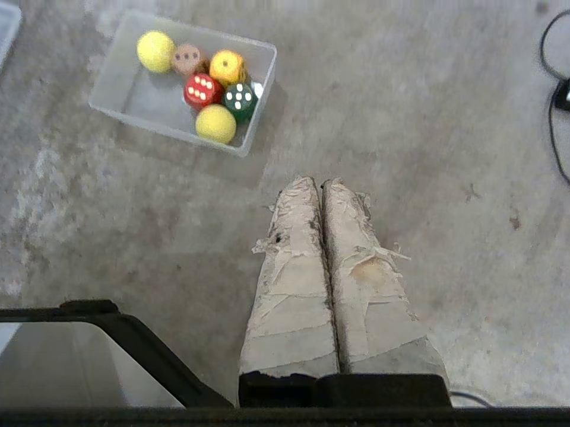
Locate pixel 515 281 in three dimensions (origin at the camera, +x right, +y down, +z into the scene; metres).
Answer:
(0.362, 0.107, 0.597)

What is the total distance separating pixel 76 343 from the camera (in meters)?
0.375

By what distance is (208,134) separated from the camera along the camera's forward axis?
0.603 meters

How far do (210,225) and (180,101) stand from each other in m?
0.227

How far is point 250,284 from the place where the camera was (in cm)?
62.2

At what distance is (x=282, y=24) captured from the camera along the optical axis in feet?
2.252

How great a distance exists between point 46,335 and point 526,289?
2.148ft

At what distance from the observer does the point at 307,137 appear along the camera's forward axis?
65.1 cm

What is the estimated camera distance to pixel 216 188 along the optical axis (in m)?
0.647

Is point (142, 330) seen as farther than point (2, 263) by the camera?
No

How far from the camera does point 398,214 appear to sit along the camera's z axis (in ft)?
2.037

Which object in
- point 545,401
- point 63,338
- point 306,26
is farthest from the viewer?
point 306,26

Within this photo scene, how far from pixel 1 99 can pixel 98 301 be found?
1.439 feet

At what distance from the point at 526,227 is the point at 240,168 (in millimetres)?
475

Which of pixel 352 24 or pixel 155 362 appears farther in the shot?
pixel 352 24

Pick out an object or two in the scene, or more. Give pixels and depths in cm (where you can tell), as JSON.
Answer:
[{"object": "green die", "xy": [240, 101], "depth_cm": 61.0}, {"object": "ball", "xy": [156, 51], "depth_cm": 62.9}, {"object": "clear box", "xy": [130, 101]}, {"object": "red die", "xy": [200, 89], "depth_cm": 61.8}]

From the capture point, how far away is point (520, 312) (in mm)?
589

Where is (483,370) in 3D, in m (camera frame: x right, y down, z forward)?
(0.302, 0.241, 0.577)
